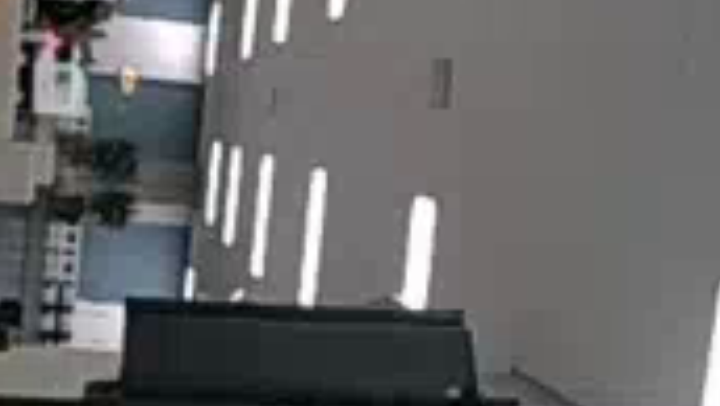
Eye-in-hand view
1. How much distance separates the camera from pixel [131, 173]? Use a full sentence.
The camera sees pixel [131, 173] at a depth of 1181 cm.
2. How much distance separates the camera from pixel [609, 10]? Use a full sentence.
The camera sees pixel [609, 10] at a depth of 311 cm.
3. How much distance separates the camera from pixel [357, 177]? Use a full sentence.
The camera sees pixel [357, 177] at a depth of 594 cm.
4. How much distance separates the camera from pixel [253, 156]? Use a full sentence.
The camera sees pixel [253, 156] at a depth of 945 cm.
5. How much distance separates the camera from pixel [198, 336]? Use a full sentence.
The camera sees pixel [198, 336] at a depth of 172 cm.
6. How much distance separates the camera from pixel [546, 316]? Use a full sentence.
The camera sees pixel [546, 316] at a depth of 334 cm.
